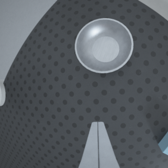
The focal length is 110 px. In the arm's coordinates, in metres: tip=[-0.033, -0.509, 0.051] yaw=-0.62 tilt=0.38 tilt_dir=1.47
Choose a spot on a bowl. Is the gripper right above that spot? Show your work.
Bowl: pixel (104, 45)
Going straight down, the gripper lands at: (107, 105)
Error right in the picture ≈ -0.002 m
Error up in the picture ≈ 0.116 m
Picture right, in the arm's axes = (cos(yaw), sin(yaw)) = (cos(-0.62), sin(-0.62)) = (0.814, -0.581)
Picture up, in the arm's axes = (-sin(yaw), cos(yaw)) = (0.581, 0.814)
Move = error right · picture right + error up · picture up = -0.002 · (0.814, -0.581) + 0.116 · (0.581, 0.814) = (0.066, 0.096) m
Goal = tip + move = (-0.033, -0.509) + (0.066, 0.096) = (0.033, -0.413) m
Distance to move = √(0.066² + 0.096²) = 0.116 m
Lined up (within 0.02 m)? 0.116 ≥ 0.02, so no
